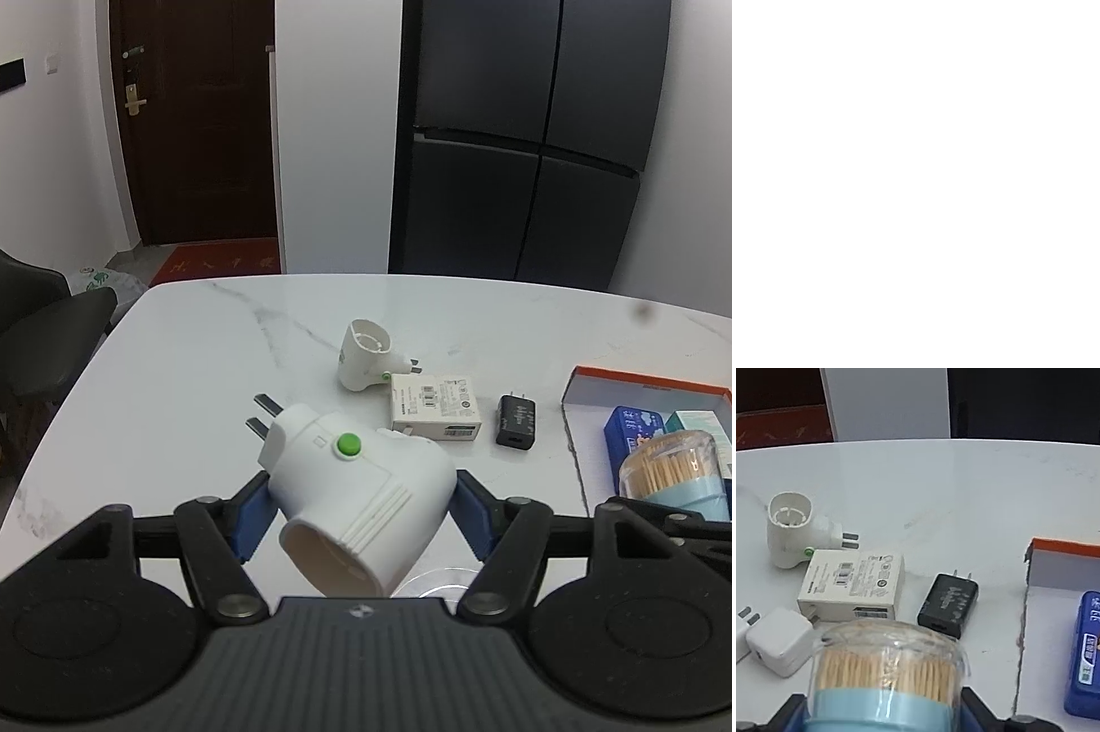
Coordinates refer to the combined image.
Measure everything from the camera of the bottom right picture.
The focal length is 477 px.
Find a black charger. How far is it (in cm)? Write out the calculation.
Pixel: (948, 603)
Opposite edges: (927, 595), (969, 612)
Span in the image = √((969 − 927)² + (612 − 595)²) = 45 px
Actual span ≈ 3.5 cm
Distance from the camera = focal length × actual span / span in the image = 477 × 3.5 / 45 = 37.1 cm
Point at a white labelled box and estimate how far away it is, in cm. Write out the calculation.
Pixel: (853, 583)
Opposite edges: (801, 585), (901, 585)
Span in the image = 901 − 801 = 100 px
Actual span ≈ 7.9 cm
Distance from the camera = focal length × actual span / span in the image = 477 × 7.9 / 100 = 37.7 cm
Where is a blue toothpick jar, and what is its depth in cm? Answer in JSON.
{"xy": [876, 726], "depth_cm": 11.0}
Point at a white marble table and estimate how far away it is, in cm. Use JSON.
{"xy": [1001, 485], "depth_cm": 47.8}
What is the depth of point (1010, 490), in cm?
47.2
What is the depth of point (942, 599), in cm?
35.4
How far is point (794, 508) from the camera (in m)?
0.416
